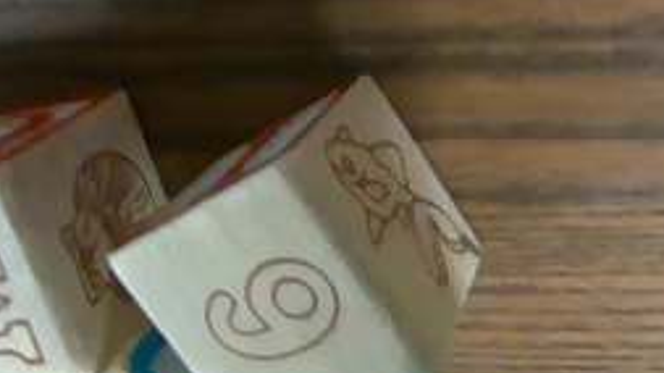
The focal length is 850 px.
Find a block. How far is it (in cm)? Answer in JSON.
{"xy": [300, 269], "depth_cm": 9.2}
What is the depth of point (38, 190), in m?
0.10
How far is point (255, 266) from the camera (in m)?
0.09
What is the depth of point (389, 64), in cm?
11.6
